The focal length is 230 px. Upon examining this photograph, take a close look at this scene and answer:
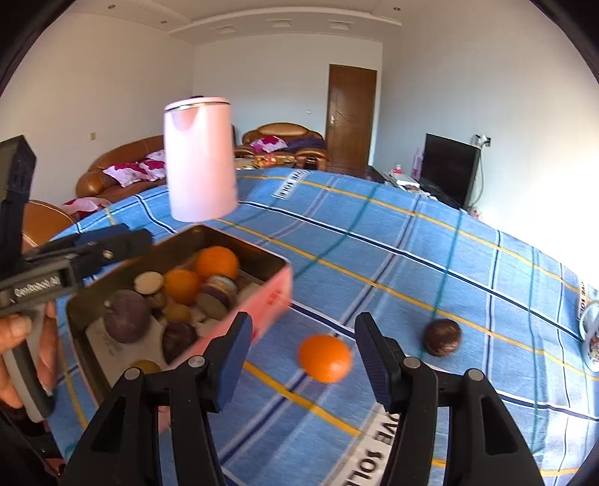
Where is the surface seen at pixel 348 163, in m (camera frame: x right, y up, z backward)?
(0.889, 1.819, -4.107)

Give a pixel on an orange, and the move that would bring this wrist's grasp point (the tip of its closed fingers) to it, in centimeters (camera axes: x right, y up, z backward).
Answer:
(325,359), offset (1.5, -3.4, -1.9)

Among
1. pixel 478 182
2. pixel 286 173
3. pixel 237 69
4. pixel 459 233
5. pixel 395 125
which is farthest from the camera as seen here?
pixel 237 69

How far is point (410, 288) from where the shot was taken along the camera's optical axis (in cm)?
24.7

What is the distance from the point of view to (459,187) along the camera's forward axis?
4.107 ft

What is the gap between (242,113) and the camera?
137.80 inches

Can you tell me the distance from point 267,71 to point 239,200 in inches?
163.67

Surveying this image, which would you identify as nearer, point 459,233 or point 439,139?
point 459,233

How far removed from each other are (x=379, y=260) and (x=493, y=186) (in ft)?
4.751

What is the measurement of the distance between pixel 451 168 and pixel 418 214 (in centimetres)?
145.3

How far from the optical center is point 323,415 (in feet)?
0.431

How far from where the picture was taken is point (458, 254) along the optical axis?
27.5cm

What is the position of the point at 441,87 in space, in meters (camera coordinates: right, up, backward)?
(1.325, 1.622, -1.431)

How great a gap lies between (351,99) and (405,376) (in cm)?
452.4

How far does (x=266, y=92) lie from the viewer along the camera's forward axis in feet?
10.826

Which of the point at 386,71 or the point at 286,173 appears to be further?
the point at 386,71

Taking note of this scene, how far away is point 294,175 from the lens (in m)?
0.436

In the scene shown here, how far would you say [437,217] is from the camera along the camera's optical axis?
313 mm

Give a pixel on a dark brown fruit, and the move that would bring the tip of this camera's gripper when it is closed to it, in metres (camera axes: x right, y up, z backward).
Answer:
[441, 336], offset (0.122, -0.033, -0.038)
